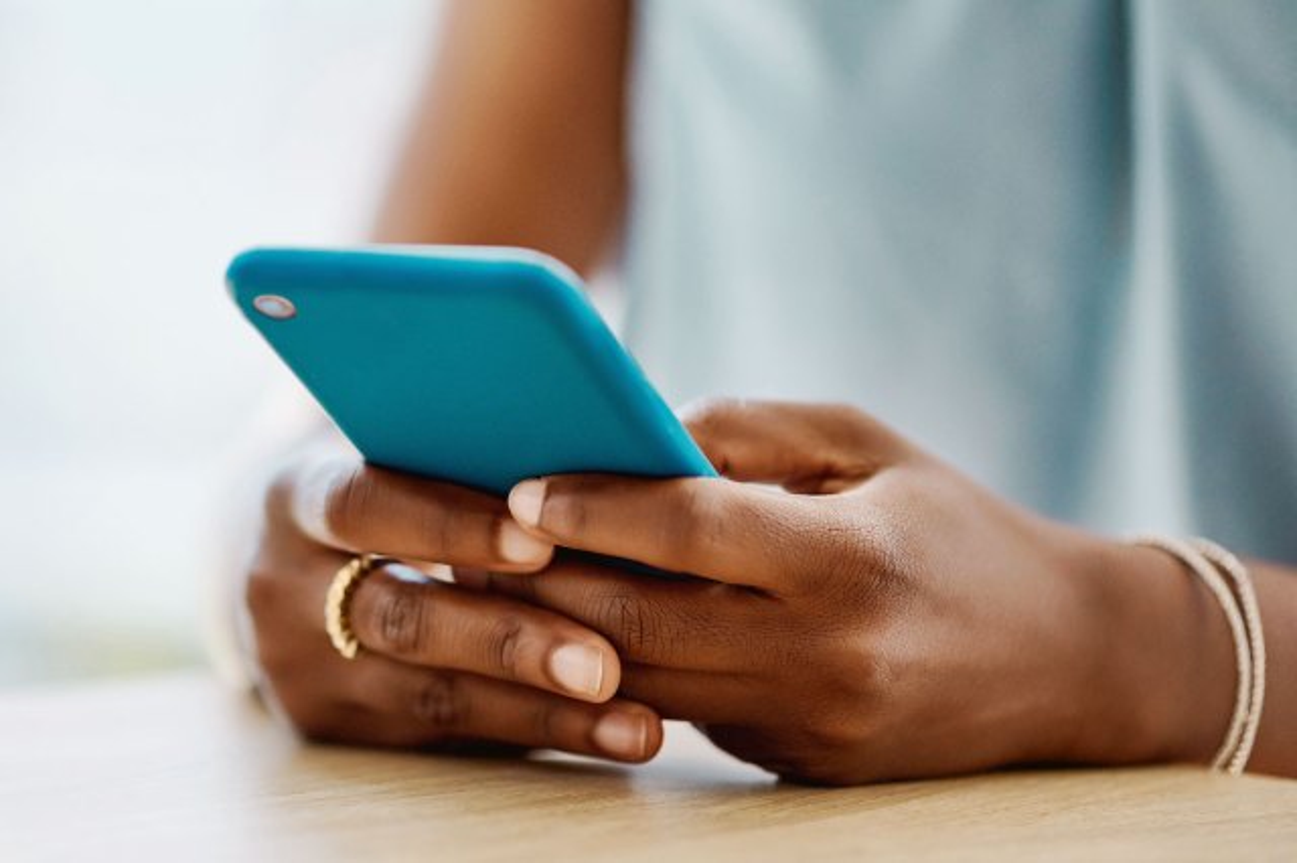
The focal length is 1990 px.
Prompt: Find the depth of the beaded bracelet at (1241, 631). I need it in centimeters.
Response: The depth is 45.0 centimeters.

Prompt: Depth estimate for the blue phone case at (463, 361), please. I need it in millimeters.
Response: Depth: 372 millimeters.

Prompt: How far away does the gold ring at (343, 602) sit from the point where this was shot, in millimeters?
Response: Its depth is about 450 millimeters.

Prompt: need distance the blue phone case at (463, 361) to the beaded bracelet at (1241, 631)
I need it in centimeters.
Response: Best guess: 19.5 centimeters.

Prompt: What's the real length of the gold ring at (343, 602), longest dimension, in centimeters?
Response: Somewhere around 2.1 centimeters.

